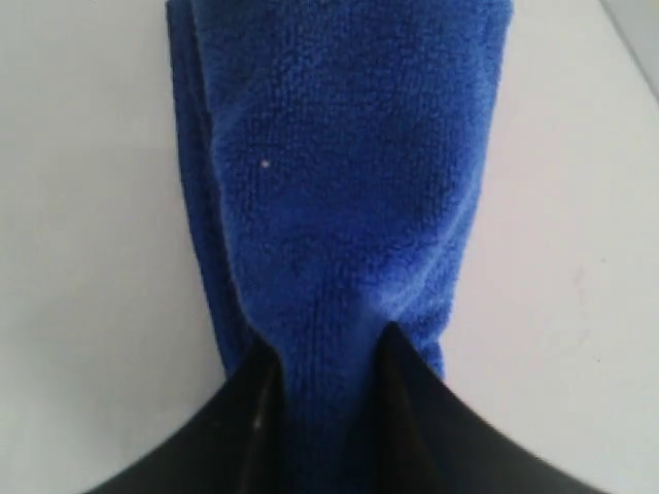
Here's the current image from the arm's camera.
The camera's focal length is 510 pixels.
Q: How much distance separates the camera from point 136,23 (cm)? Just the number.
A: 11.9
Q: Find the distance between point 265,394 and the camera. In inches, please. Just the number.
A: 3.1
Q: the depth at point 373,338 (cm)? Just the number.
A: 9.5
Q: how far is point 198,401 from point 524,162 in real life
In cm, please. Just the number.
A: 11.8
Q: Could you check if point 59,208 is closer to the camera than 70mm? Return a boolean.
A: false
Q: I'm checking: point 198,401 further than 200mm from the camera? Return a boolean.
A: false
